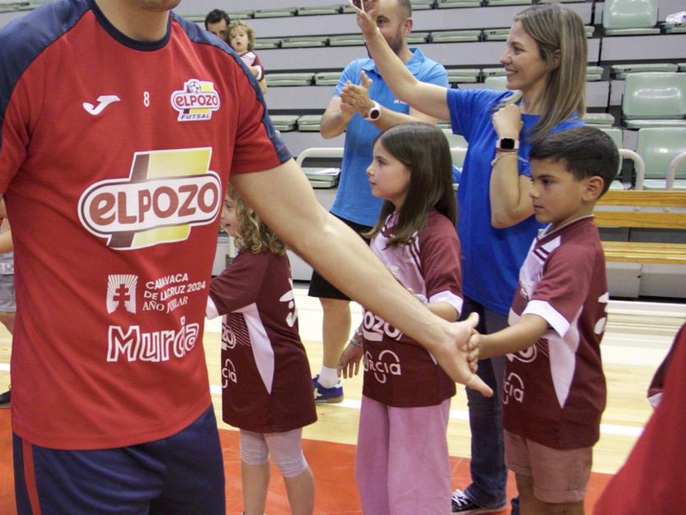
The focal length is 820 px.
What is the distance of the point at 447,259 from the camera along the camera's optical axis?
2617 millimetres

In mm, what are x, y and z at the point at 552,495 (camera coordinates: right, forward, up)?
(581, 2513, -693)

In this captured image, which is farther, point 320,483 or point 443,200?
point 320,483

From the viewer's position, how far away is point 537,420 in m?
2.50

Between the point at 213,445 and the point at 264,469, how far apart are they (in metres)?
1.33

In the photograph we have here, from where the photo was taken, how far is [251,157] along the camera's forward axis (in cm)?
181

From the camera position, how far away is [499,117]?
117 inches

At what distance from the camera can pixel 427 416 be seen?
2.67 meters

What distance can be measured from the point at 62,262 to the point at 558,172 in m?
1.46

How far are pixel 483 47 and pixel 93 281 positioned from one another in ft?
29.7

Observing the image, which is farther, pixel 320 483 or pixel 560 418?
pixel 320 483

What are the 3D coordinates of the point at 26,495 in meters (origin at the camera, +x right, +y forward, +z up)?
(-0.66, 1.59, -0.50)

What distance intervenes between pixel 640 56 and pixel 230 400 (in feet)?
26.1

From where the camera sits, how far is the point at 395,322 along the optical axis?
1.78m

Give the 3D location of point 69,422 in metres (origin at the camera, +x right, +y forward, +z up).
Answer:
(-0.54, 1.52, -0.32)

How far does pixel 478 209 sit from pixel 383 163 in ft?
2.23

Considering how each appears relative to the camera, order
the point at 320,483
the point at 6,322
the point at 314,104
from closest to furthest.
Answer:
the point at 320,483 < the point at 6,322 < the point at 314,104

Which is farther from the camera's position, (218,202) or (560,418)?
(560,418)

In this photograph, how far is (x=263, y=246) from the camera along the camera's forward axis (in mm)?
2760

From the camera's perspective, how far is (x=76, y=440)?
59.9 inches

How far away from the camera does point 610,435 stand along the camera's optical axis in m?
4.20

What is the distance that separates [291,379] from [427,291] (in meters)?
0.56

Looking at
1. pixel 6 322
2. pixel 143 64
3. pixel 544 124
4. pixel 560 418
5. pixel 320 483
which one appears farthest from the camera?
pixel 6 322
